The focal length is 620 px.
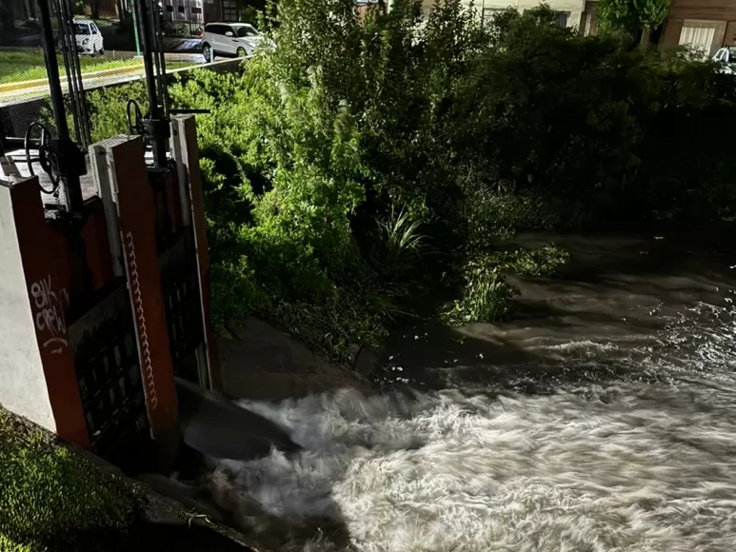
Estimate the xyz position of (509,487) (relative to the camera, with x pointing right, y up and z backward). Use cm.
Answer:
(143, -214, -626)

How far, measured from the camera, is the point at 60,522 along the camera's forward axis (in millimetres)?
4537

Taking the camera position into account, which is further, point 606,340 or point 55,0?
point 606,340

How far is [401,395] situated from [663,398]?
3.39 meters

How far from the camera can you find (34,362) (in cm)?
445

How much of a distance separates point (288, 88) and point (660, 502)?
8521 mm

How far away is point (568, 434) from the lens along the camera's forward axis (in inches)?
283

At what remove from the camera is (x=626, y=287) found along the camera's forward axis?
38.8 ft

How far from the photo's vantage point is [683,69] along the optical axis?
16.0 m

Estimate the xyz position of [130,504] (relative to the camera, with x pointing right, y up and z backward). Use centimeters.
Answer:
(-189, -183, -499)

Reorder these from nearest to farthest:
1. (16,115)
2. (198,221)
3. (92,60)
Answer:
(198,221) → (16,115) → (92,60)

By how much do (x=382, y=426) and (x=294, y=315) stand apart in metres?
2.06

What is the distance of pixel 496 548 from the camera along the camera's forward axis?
551cm

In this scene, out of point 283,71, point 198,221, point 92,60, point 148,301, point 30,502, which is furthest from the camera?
point 92,60

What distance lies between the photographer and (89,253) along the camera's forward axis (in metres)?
5.14

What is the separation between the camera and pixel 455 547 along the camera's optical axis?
18.1ft

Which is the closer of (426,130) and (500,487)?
(500,487)

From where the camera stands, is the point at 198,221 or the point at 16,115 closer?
the point at 198,221

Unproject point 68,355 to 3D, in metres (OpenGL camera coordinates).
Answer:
(-2.25, -0.60, -4.70)

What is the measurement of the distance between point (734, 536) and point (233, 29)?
2421 centimetres

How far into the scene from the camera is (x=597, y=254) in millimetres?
13669

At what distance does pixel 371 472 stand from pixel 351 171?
230 inches

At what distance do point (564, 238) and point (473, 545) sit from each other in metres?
10.4
